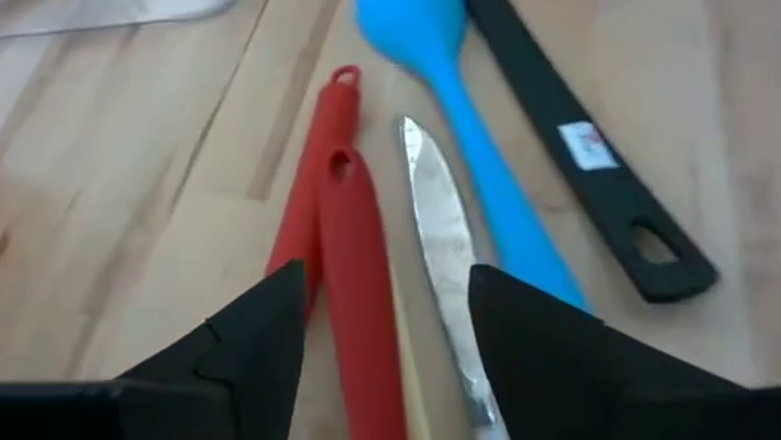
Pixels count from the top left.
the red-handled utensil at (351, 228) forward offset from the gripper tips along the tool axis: 2.4 in.
